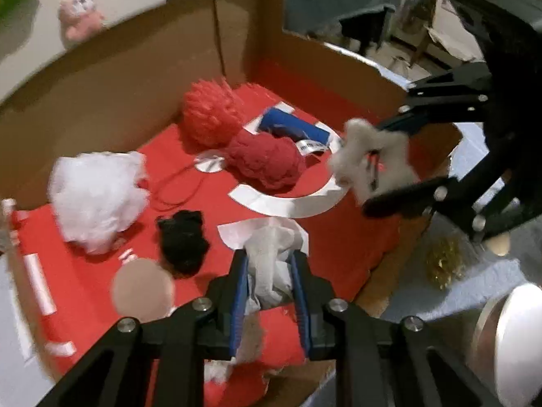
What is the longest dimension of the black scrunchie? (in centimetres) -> 4.8
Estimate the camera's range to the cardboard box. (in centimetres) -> 18.6
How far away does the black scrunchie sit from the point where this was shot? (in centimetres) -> 16.3
